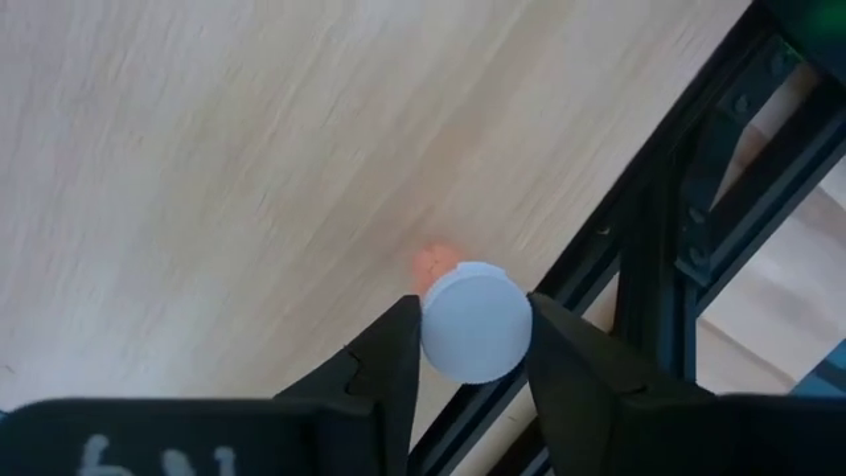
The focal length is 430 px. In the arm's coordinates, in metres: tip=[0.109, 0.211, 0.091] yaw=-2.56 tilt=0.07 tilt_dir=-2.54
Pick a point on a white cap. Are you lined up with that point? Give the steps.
White cap: pixel (477, 310)
Spot straight below the gripper: (469, 314)
Offset right in the image ≈ -0.001 m
Offset up in the image ≈ 0.006 m
Image right, in the arm's axes = (cos(yaw), sin(yaw)) = (cos(-2.56), sin(-2.56)) = (-0.836, -0.549)
Image up, in the arm's axes = (-sin(yaw), cos(yaw)) = (0.549, -0.836)
Move = offset right · image right + offset up · image up = -0.001 · (-0.836, -0.549) + 0.006 · (0.549, -0.836) = (0.004, -0.004) m
Target = tip + move = (0.109, 0.211) + (0.004, -0.004) = (0.113, 0.207) m
Distance to move = √(0.004² + (-0.004)²) = 0.006 m
Lined up (within 0.02 m)? 0.006 < 0.02, so yes
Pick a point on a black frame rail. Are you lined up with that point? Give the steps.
Black frame rail: pixel (677, 239)
Spot straight below the gripper: (469, 314)
Offset right in the image ≈ 0.085 m
Offset up in the image ≈ 0.000 m
Image right, in the arm's axes = (cos(yaw), sin(yaw)) = (cos(-2.56), sin(-2.56)) = (-0.836, -0.549)
Image up, in the arm's axes = (-sin(yaw), cos(yaw)) = (0.549, -0.836)
Move = offset right · image right + offset up · image up = 0.085 · (-0.836, -0.549) + 0.000 · (0.549, -0.836) = (-0.071, -0.047) m
Target = tip + move = (0.109, 0.211) + (-0.071, -0.047) = (0.038, 0.164) m
Distance to move = √((-0.071)² + (-0.047)²) = 0.085 m
Lined up (within 0.02 m)? 0.085 ≥ 0.02, so no
